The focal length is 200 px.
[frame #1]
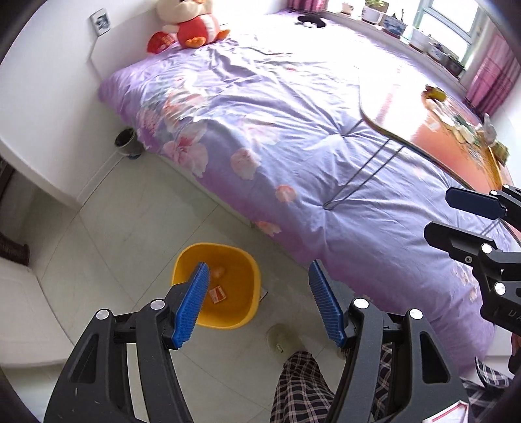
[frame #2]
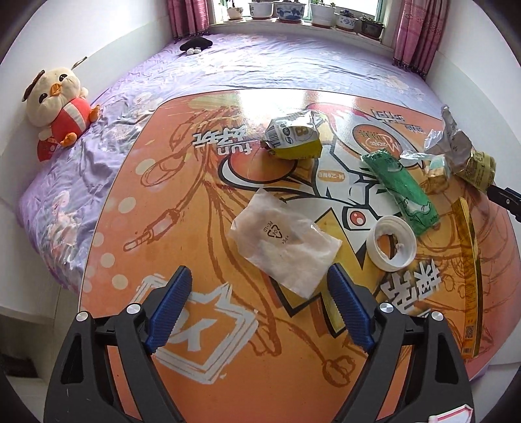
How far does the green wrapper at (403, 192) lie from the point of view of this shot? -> 0.138 metres.
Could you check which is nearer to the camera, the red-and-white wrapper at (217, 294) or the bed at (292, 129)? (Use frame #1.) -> The bed.
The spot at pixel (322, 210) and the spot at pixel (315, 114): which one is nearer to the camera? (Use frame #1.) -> The spot at pixel (322, 210).
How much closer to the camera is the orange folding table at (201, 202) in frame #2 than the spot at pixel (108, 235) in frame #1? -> 0.735 metres.
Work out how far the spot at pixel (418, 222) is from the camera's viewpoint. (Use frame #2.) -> 0.126 metres.
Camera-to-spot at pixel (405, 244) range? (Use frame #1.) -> 0.370 metres.
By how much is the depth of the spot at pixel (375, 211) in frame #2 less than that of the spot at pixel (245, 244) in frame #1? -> 0.737 metres.
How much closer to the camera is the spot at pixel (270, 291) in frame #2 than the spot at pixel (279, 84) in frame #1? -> 0.487 metres.
